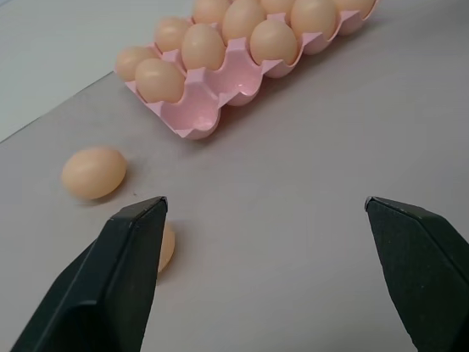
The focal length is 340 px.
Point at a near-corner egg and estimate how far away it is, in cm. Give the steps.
Position in the image: (246, 13)
Endpoints: (224, 41), (256, 1)
Apparent size = √((256 − 224)² + (41 − 1)²) = 51 px
Physical size ≈ 4.5 cm
Depth = focal length × physical size / apparent size = 340 × 4.5 / 51 = 30.0 cm
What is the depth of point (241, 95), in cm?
26.3
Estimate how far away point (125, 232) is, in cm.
7.2
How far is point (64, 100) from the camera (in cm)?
35.6
